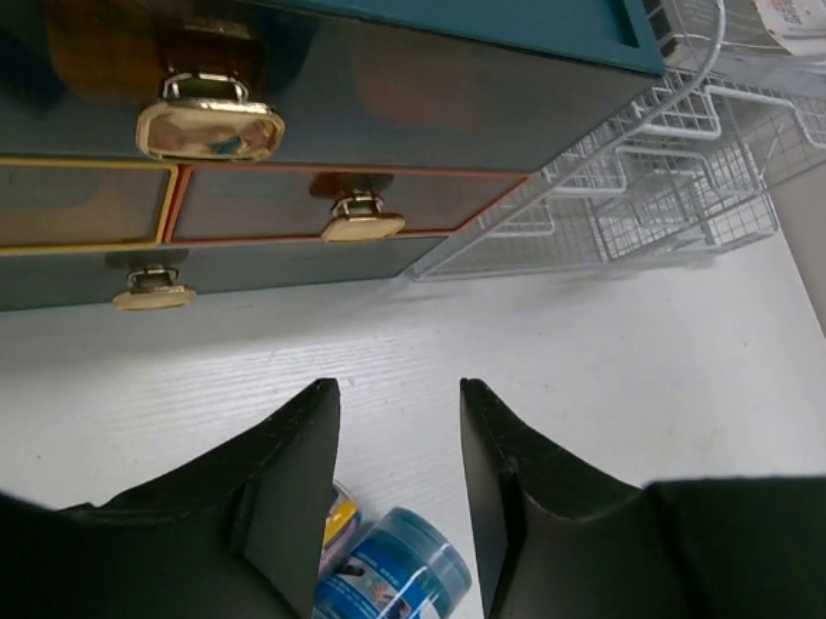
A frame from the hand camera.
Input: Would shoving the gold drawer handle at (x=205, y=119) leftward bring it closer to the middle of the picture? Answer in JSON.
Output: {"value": "no"}
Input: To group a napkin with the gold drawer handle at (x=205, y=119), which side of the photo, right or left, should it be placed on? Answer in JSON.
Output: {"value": "left"}
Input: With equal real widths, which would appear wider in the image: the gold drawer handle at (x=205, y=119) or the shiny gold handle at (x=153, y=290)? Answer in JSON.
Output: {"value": "the gold drawer handle"}
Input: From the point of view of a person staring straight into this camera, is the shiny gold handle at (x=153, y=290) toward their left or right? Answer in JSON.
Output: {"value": "right"}
